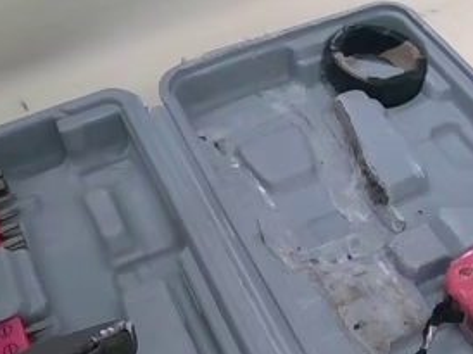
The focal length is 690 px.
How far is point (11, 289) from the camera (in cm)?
22.7
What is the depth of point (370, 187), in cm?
26.2
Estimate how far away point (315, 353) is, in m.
0.212
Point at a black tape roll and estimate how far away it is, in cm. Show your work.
Pixel: (359, 40)
Opposite edges: (325, 48), (423, 79)
Apparent size = sqrt((423 - 325)^2 + (79 - 48)^2) = 103 px
Physical size: about 4.4 cm
Distance = focal length * physical size / apparent size = 690 * 4.4 / 103 = 29.5 cm
